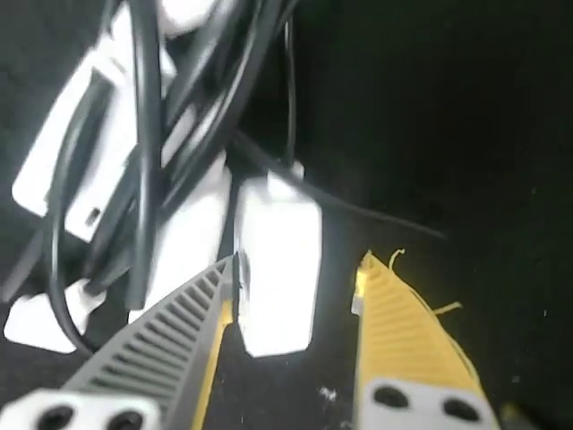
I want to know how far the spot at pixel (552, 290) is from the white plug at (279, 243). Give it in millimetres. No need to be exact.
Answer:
113
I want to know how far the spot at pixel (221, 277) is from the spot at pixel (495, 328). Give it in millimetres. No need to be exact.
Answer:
114
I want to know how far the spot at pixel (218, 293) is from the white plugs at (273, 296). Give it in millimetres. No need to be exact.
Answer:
16
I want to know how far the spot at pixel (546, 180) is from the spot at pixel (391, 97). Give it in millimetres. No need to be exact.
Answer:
60
